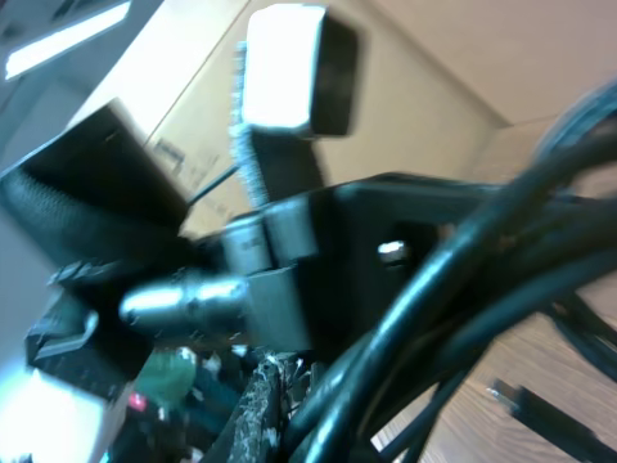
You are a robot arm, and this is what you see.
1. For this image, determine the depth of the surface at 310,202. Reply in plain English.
Roughly 12.6 centimeters.
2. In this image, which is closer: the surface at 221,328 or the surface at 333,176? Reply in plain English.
The surface at 221,328 is nearer the lens.
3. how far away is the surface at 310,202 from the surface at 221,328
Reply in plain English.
approx 8.4 centimeters
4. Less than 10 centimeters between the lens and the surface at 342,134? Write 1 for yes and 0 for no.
0
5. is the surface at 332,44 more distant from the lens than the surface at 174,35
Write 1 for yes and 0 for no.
0
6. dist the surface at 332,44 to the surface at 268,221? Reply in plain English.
It's about 6.8 centimeters.
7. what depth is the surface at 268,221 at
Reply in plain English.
Roughly 12.9 centimeters.
